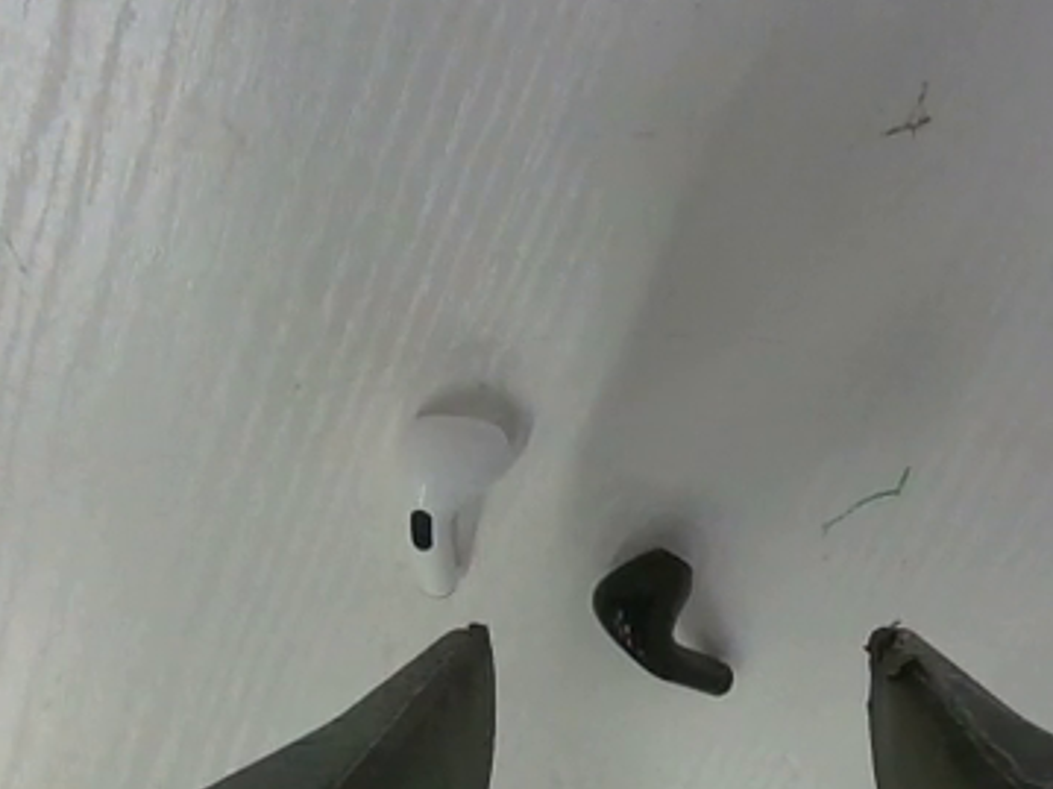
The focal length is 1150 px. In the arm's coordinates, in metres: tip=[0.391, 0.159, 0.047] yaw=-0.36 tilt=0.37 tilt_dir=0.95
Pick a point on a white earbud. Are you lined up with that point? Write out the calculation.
White earbud: pixel (447, 488)
Going straight down, the gripper lands at: (658, 508)
Offset right in the picture ≈ -0.031 m
Offset up in the picture ≈ 0.011 m
Picture right, in the arm's axes = (cos(yaw), sin(yaw)) = (cos(-0.36), sin(-0.36)) = (0.936, -0.352)
Picture up, in the arm's axes = (-sin(yaw), cos(yaw)) = (0.352, 0.936)
Move = offset right · picture right + offset up · picture up = -0.031 · (0.936, -0.352) + 0.011 · (0.352, 0.936) = (-0.025, 0.021) m
Target = tip + move = (0.391, 0.159) + (-0.025, 0.021) = (0.366, 0.180) m
Length of the move = √((-0.025)² + 0.021²) = 0.033 m
Lined up (within 0.02 m)? 0.033 ≥ 0.02, so no
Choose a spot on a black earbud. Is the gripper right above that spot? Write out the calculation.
Black earbud: pixel (664, 623)
Going straight down, the gripper lands at: (658, 508)
Offset right in the picture ≈ 0.001 m
Offset up in the picture ≈ -0.016 m
Picture right, in the arm's axes = (cos(yaw), sin(yaw)) = (cos(-0.36), sin(-0.36)) = (0.936, -0.352)
Picture up, in the arm's axes = (-sin(yaw), cos(yaw)) = (0.352, 0.936)
Move = offset right · picture right + offset up · picture up = 0.001 · (0.936, -0.352) + (-0.016) · (0.352, 0.936) = (-0.005, -0.015) m
Target = tip + move = (0.391, 0.159) + (-0.005, -0.015) = (0.386, 0.144) m
Length of the move = √((-0.005)² + (-0.015)²) = 0.016 m
Lined up (within 0.02 m)? 0.016 < 0.02, so yes
